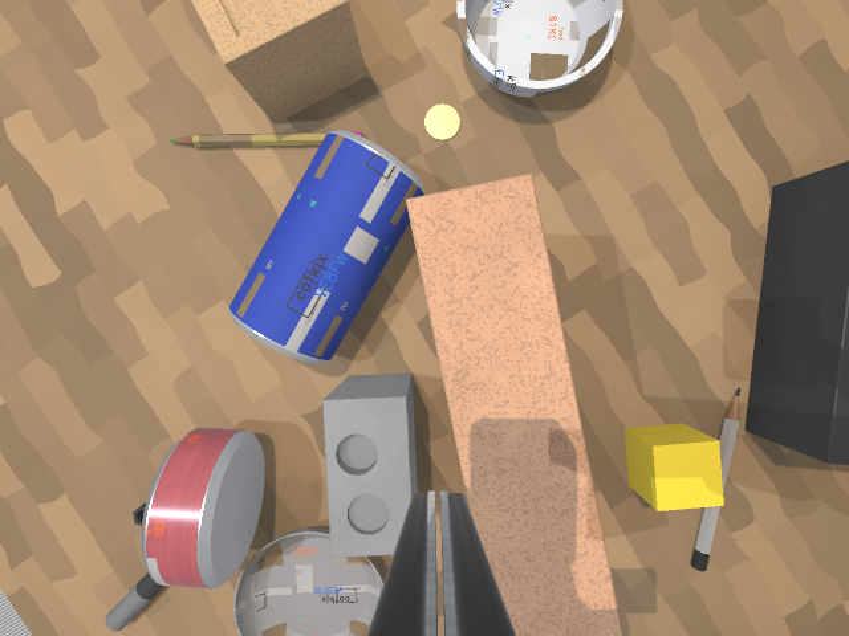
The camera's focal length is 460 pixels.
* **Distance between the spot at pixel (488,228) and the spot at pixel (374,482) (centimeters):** 14.0
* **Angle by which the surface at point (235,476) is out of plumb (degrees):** 0
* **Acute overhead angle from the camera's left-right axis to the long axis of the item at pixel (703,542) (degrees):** 79
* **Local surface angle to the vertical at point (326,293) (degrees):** 59
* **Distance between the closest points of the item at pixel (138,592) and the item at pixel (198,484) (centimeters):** 4.0
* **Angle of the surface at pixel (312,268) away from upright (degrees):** 82
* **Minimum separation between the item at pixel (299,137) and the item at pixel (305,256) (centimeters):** 1.2
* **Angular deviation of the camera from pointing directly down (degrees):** 2
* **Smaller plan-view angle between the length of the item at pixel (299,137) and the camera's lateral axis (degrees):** 1
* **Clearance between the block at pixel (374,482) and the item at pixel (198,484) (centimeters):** 5.5
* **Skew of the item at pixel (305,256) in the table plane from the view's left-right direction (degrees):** 60
